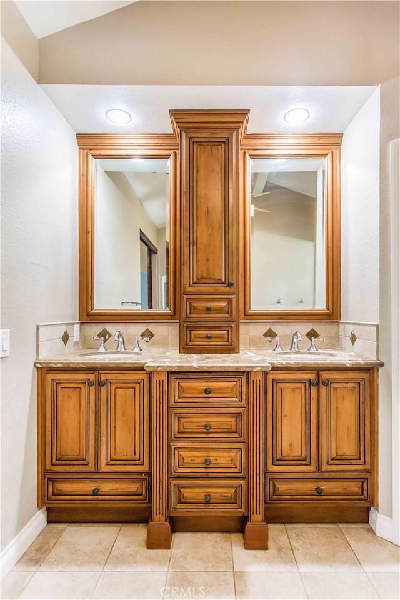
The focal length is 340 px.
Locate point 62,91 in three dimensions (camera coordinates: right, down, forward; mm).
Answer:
(-802, -1219, 1984)

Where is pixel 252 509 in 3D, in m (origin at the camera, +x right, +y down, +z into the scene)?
(0.27, 1.08, 1.75)

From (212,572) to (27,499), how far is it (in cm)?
101

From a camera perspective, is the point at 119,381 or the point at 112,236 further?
the point at 112,236

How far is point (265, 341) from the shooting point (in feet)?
8.11

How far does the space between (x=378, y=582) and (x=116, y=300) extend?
214 centimetres

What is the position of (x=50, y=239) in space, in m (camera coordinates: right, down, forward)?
(-0.90, -0.37, 2.06)

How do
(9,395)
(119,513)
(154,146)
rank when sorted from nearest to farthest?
(9,395)
(119,513)
(154,146)

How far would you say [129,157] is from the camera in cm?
250

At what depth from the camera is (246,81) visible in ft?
6.32

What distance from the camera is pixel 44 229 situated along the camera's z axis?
78.0 inches

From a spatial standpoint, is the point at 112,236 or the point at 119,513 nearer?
the point at 119,513

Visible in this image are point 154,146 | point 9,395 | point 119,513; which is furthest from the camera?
point 154,146

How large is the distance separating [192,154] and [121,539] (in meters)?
2.24

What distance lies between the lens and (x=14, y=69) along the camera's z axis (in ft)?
5.49

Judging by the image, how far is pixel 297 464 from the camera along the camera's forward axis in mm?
1892

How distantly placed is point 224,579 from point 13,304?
63.6 inches

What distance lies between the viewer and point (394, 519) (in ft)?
5.90

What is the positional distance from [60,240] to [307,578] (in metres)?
2.24

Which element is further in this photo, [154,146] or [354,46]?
[154,146]

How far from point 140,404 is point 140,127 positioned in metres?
1.84

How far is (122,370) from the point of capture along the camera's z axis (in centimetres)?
189

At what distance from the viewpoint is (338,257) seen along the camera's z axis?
2.45 m
